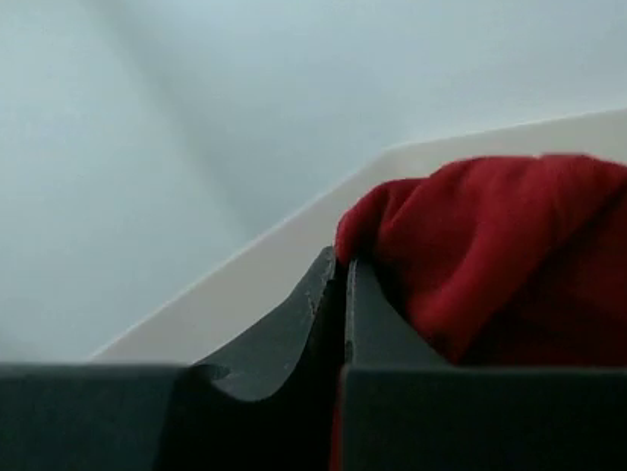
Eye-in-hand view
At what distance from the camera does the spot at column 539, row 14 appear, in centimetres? 64.5
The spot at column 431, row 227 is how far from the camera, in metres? 0.132
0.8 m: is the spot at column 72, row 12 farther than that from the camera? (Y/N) Y
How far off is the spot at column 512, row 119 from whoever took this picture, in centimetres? 75.1
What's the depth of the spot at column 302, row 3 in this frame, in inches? 34.3
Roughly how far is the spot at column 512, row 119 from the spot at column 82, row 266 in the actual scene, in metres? 0.878
